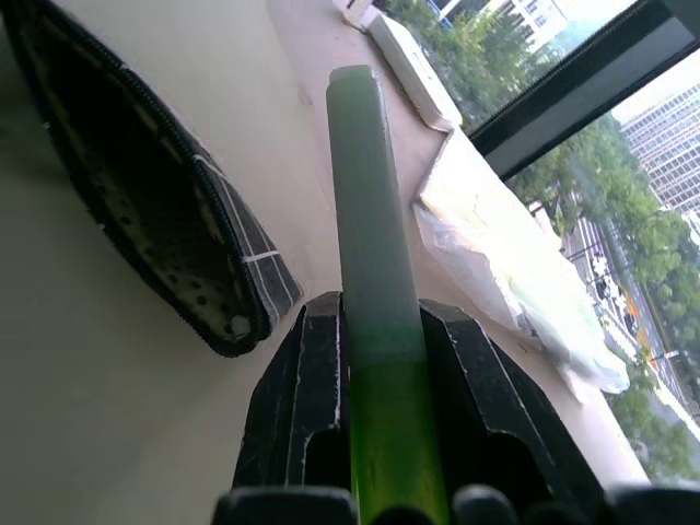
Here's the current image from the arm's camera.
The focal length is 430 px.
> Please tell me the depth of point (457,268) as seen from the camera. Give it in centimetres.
38.9 centimetres.
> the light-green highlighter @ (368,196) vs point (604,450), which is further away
Point (604,450).
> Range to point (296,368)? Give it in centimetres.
6.8 centimetres.
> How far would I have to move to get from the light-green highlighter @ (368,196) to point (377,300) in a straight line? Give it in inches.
1.0 inches.
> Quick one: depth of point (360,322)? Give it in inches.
3.4 inches.
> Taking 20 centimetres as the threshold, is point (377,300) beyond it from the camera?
No.
